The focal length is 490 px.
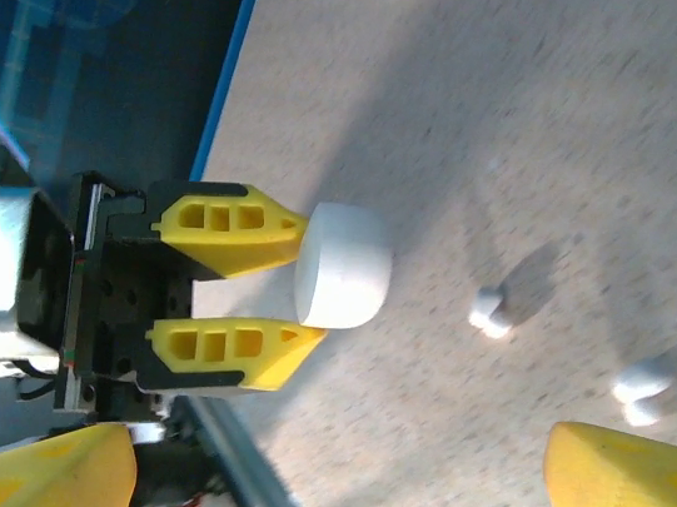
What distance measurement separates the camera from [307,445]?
380 millimetres

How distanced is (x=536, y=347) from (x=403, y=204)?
0.139 meters

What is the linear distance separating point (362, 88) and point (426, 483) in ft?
0.999

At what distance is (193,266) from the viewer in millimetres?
210

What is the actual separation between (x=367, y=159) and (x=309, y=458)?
0.237 m

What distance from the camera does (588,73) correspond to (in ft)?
0.844

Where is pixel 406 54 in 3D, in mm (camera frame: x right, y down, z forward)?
(51, -151, 376)

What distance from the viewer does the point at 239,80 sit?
2.064 feet

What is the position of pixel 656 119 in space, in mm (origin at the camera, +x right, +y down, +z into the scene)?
(146, -61, 227)

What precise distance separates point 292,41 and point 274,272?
0.832 ft

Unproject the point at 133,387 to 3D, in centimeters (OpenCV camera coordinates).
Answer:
(-8.2, 5.4, 19.3)

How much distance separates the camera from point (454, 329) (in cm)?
29.2

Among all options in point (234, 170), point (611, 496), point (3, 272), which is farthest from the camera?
point (234, 170)

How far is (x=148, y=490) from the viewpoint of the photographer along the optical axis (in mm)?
440

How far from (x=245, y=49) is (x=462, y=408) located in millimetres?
531

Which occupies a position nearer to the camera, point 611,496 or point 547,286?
point 611,496

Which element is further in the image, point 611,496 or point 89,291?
point 89,291

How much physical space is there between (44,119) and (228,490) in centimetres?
50.0

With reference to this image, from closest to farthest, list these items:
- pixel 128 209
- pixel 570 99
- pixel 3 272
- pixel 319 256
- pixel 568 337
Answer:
1. pixel 3 272
2. pixel 319 256
3. pixel 128 209
4. pixel 568 337
5. pixel 570 99

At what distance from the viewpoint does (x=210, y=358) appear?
0.580 feet

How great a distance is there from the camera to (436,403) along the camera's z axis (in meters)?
0.292

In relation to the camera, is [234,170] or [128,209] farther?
[234,170]

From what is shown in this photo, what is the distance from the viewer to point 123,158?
675 millimetres
